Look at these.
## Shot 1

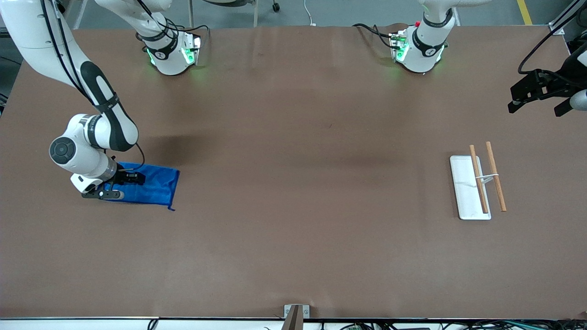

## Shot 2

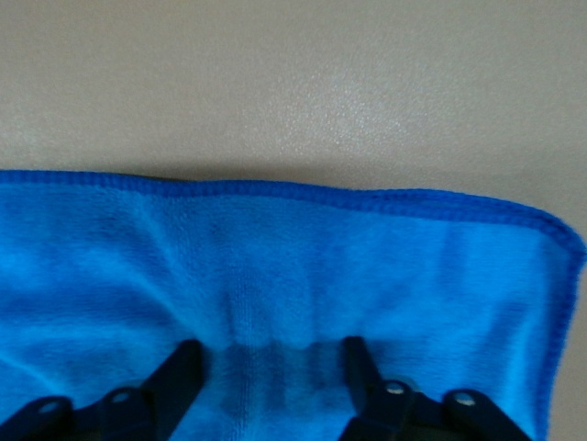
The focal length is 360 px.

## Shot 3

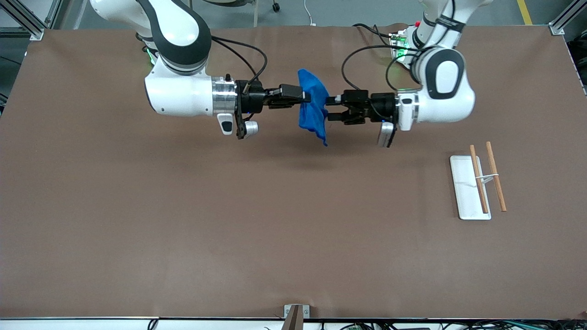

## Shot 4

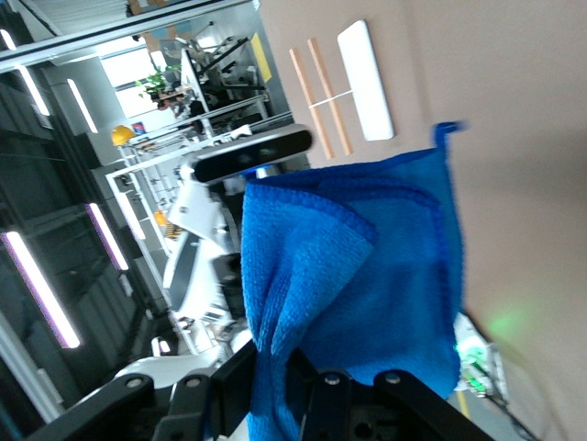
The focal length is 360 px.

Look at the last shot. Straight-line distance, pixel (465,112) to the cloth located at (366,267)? ~518 mm.
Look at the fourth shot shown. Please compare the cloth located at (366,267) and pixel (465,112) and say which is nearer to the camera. The cloth located at (366,267).
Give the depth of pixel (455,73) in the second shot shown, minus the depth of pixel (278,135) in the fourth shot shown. -119 mm.
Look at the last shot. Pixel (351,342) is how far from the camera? ~142 mm.
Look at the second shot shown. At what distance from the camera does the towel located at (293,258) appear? ~134 mm.
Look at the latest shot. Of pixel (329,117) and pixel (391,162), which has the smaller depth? Pixel (391,162).
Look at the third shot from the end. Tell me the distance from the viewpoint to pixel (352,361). ~135 mm.
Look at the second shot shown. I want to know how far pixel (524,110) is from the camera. ~134 mm.
